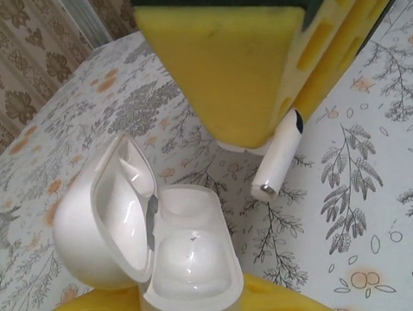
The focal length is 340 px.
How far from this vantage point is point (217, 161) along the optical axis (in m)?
0.297

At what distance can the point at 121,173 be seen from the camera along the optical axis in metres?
0.083

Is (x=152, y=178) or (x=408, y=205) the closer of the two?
(x=152, y=178)

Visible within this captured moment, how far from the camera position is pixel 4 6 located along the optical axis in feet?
2.097

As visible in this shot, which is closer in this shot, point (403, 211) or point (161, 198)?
point (161, 198)

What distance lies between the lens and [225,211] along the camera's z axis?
251 mm

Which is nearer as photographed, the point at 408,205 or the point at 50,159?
the point at 408,205

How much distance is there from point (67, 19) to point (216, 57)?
841 mm

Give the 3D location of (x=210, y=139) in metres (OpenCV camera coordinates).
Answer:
(0.004, -0.015, 0.324)

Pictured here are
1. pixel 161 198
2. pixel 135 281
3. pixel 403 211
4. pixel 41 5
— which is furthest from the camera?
pixel 41 5

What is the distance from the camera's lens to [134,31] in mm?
811

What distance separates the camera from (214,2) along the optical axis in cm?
5.8

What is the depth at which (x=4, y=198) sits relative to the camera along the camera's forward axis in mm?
431

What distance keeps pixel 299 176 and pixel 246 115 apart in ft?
0.598

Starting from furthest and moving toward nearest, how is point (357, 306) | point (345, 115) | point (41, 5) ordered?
point (41, 5), point (345, 115), point (357, 306)

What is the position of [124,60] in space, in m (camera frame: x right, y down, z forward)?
(-0.154, -0.177, 0.624)

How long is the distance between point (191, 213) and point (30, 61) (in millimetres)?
719

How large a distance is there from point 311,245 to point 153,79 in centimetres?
36.5

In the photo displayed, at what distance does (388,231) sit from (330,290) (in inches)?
1.84

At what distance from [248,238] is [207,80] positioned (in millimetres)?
172

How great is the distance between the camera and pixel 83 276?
5.9cm

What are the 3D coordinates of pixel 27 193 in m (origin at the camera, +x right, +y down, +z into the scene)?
(-0.230, 0.049, 0.413)

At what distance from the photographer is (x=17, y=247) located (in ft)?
1.095
